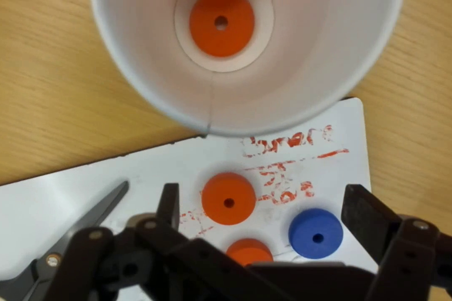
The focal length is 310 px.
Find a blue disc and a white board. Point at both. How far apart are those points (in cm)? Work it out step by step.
Blue disc: at (315, 226), depth ≈ 21.7 cm
White board: at (40, 213), depth ≈ 22.4 cm
Gap across the image ≈ 19.8 cm
Depth gap = 22.4 - 21.7 = 0.7 cm
Distance = √(gap across the image² + depth gap²) = √(19.8² + 0.7²) = 19.8 cm
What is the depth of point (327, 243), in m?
0.220
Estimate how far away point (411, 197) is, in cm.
22.8
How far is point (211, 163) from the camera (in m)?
0.212
